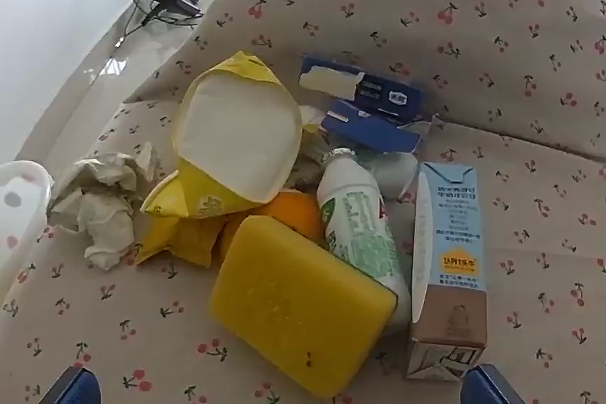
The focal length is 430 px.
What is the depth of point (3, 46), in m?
0.696
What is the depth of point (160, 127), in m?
0.368
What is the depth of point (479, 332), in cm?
17.7
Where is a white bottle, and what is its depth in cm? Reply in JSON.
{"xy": [352, 207], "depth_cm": 24.0}
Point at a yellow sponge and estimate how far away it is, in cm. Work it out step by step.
Pixel: (305, 309)
Edges: (264, 356), (327, 252)
Apparent size = √((327 − 264)² + (356 − 252)²) = 122 px
Real size ≈ 6.0 cm
Depth = focal length × real size ÷ apparent size = 430 × 6.0 ÷ 122 = 21.1 cm
